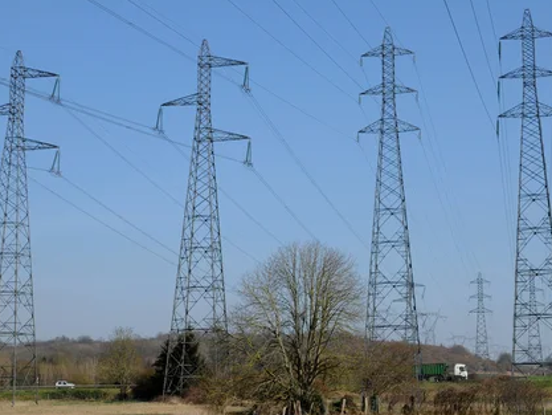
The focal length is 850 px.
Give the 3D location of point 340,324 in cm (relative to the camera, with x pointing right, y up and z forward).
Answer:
(432, -775, 5629)

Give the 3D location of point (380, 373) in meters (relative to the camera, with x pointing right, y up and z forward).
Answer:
(7.12, -11.27, 57.57)

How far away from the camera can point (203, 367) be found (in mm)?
70715

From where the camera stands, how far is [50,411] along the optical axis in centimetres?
6382

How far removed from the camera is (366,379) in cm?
5769

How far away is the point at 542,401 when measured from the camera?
5552 cm

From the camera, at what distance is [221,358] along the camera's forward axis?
186ft

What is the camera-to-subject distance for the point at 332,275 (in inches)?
2228

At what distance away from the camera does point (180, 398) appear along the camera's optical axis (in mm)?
69210

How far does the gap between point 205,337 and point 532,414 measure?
23.4 metres

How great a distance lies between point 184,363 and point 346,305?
68.8ft

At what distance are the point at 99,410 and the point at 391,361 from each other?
2290 centimetres

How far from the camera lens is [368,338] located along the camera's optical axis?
58239mm

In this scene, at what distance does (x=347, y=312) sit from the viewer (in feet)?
185

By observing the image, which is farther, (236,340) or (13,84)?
(13,84)

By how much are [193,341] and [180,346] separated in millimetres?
2058

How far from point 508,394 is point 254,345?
55.9 ft

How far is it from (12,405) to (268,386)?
94.4 ft

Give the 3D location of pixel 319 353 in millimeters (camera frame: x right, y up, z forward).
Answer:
(2854, -9490, 55237)
